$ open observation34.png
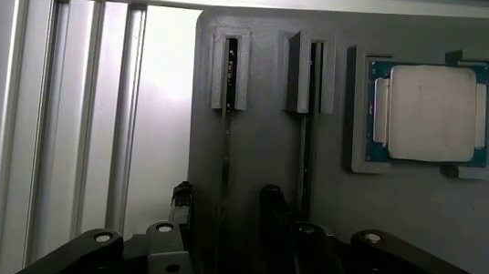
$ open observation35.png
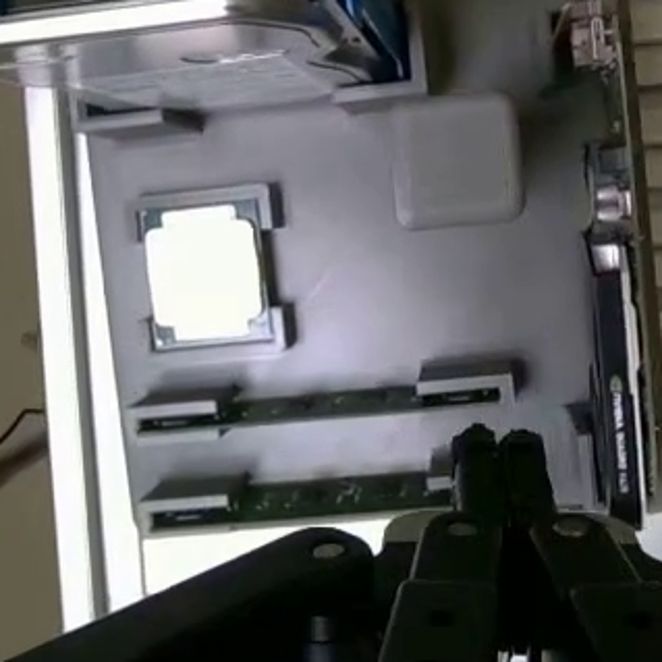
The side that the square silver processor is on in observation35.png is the left.
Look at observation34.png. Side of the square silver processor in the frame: right.
